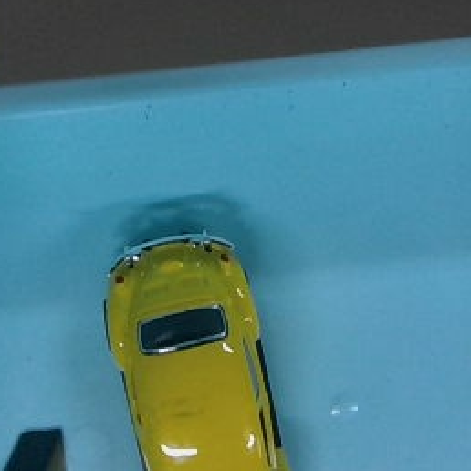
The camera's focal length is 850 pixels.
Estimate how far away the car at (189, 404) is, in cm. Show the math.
Real span ≈ 4.2 cm
Opposite edges: (130, 417), (269, 388)
Apparent span = √((269 − 130)² + (417 − 388)²) = 142 px
Distance = focal length × real span / apparent span = 850 × 4.2 / 142 = 25.1 cm
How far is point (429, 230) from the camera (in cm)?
28.0
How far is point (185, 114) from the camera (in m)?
0.270
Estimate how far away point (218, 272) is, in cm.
25.3
